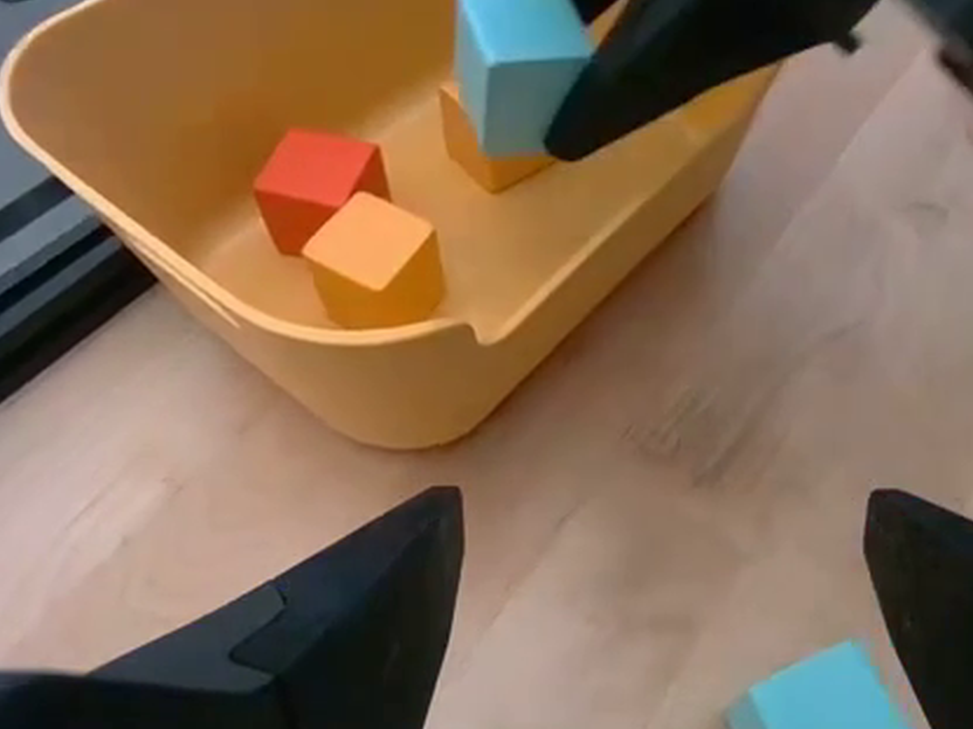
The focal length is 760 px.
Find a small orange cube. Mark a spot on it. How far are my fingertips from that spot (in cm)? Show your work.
Where the fingertips would meet: pixel (666, 535), depth ≈ 11.0 cm
Small orange cube: pixel (321, 169), depth ≈ 23.6 cm
Ahead = object depth − fingertip depth = 23.6 − 11.0 = 12.6 cm
Right of the fingertips ≈ -9.6 cm
Down from the fingertips ≈ -9.2 cm
Straight-line distance = √(ahead² + right² + down²) = √(12.6² + (-9.6)² + (-9.2)²) = 18.3 cm
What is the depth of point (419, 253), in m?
0.223
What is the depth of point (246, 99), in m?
0.241
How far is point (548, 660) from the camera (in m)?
0.196
